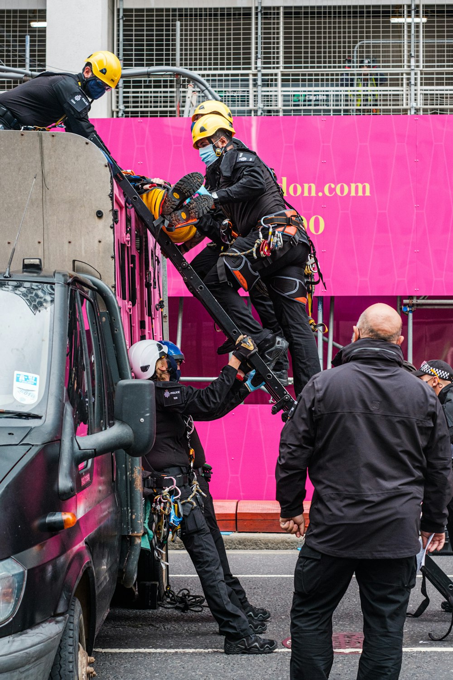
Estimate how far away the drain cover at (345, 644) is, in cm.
559.4
